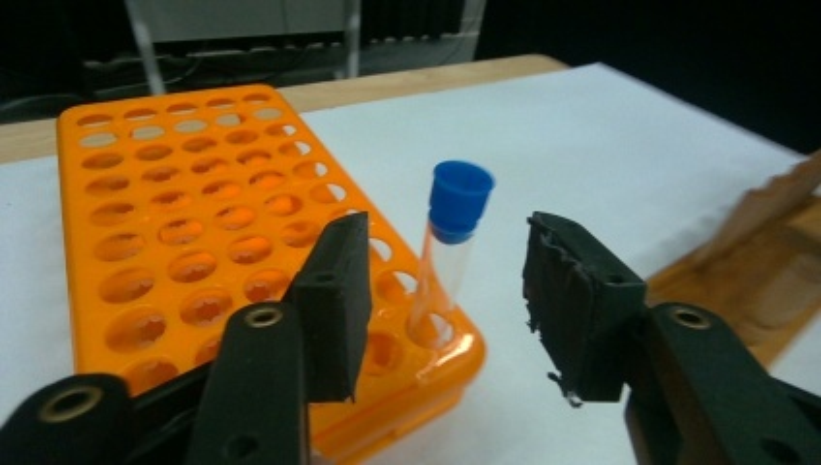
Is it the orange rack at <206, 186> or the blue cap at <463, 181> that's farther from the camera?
The orange rack
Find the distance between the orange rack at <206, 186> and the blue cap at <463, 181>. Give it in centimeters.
Approx. 14.5 cm
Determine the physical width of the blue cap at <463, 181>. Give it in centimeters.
Approx. 1.5 cm
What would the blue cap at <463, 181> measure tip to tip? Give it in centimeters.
Approx. 2.3 cm
